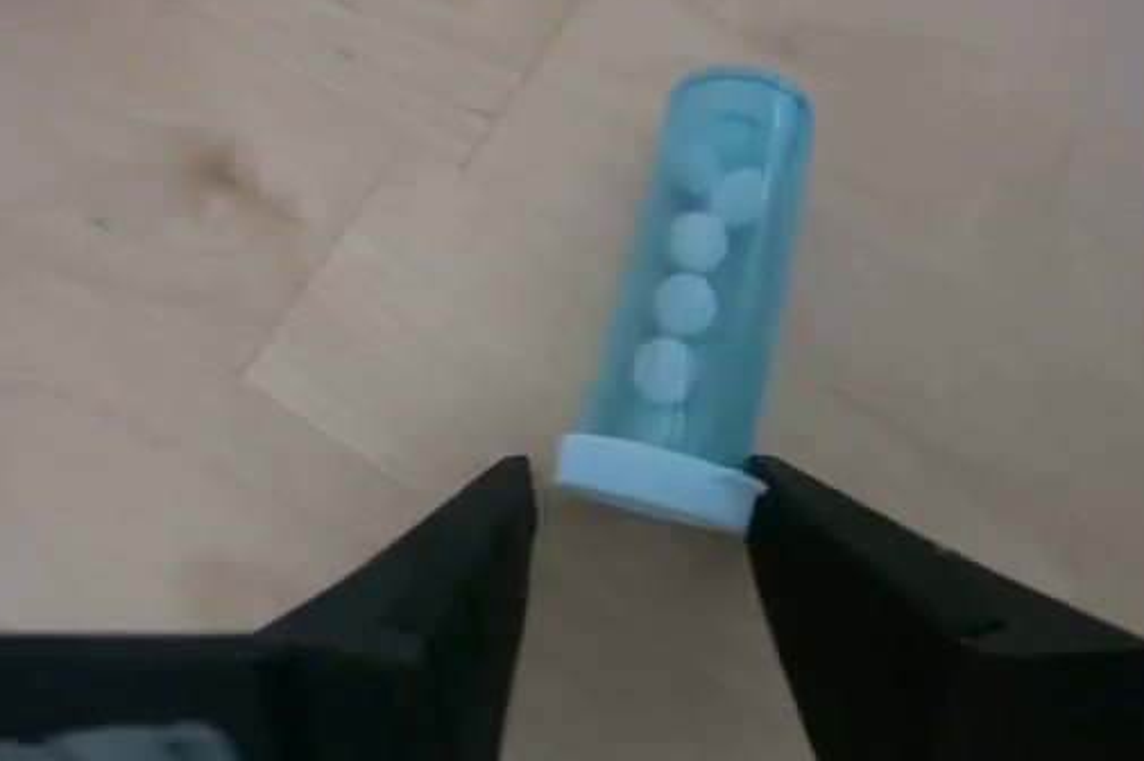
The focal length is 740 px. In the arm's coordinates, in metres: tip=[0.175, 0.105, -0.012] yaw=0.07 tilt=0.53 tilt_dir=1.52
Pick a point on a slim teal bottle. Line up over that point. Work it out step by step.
Slim teal bottle: pixel (655, 454)
Where the gripper would land: (636, 480)
Error right in the picture: about -0.002 m
Error up in the picture: about 0.003 m
Picture right, in the arm's axes = (cos(yaw), sin(yaw)) = (cos(0.07), sin(0.07)) = (0.998, 0.070)
Picture up, in the arm's axes = (-sin(yaw), cos(yaw)) = (-0.070, 0.998)
Move = error right * picture right + error up * picture up = -0.002 * (0.998, 0.070) + 0.003 * (-0.070, 0.998) = (-0.002, 0.003) m
New position = tip + move = (0.175, 0.105) + (-0.002, 0.003) = (0.173, 0.108) m
Length of the move = sqrt((-0.002)^2 + 0.003^2) = 0.004 m
Already lined up (within 0.02 m)? 0.004 < 0.02, so yes
